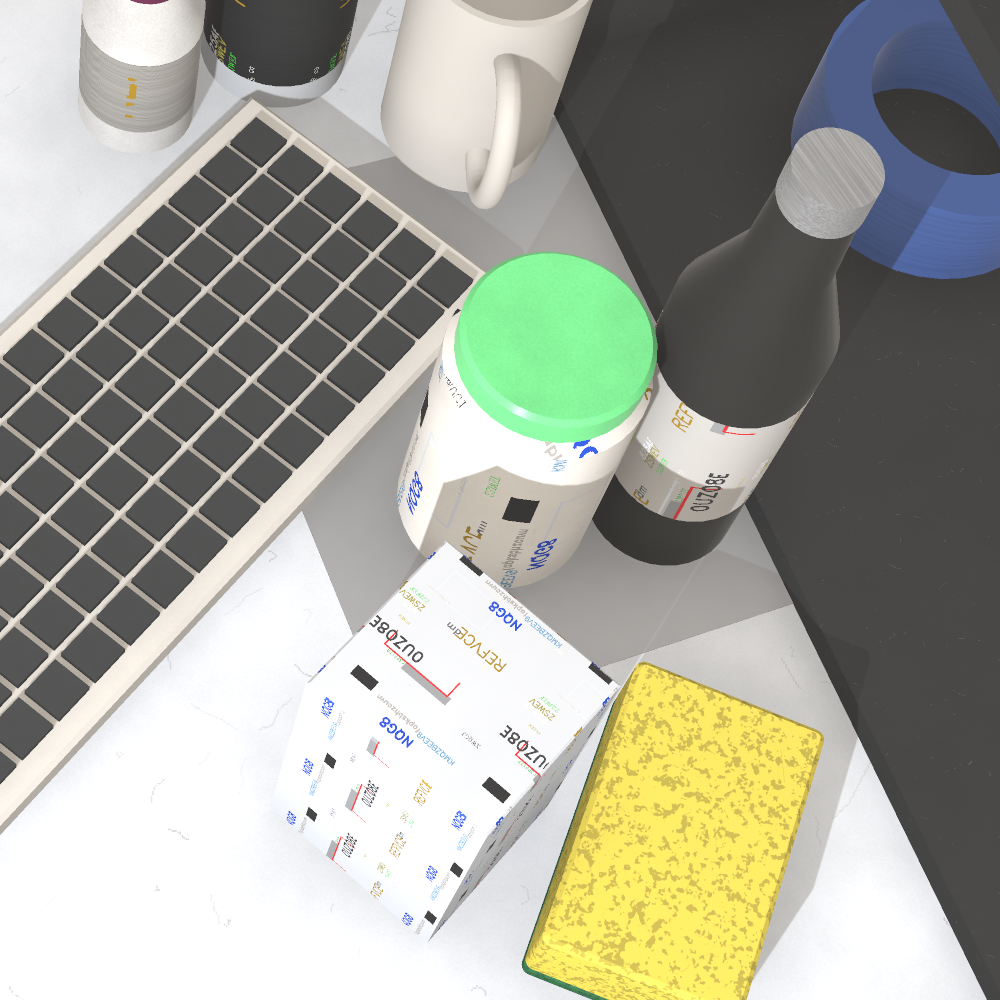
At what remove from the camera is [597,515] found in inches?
36.67

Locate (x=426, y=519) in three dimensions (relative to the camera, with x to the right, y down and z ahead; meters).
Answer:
(-0.027, 0.007, 0.890)

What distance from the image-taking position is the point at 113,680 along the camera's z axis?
2.817 feet

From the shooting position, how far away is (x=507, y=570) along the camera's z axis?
2.940 ft

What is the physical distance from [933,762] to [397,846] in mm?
222

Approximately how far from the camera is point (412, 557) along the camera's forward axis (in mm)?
917

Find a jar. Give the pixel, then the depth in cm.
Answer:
(527,414), 79.9 cm

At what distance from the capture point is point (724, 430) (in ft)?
2.739

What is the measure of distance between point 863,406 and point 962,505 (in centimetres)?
5.6

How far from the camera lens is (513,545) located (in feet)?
2.875

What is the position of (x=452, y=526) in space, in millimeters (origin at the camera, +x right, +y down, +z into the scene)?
(-17, 10, 878)

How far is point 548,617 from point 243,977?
7.09 inches

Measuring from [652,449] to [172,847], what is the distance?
221 millimetres

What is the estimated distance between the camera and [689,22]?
103.8cm

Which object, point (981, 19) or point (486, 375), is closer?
point (981, 19)

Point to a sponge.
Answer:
[675,846]

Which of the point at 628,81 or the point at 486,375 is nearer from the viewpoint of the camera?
the point at 486,375

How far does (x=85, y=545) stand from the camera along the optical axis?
87.9 centimetres

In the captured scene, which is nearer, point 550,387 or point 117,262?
point 550,387
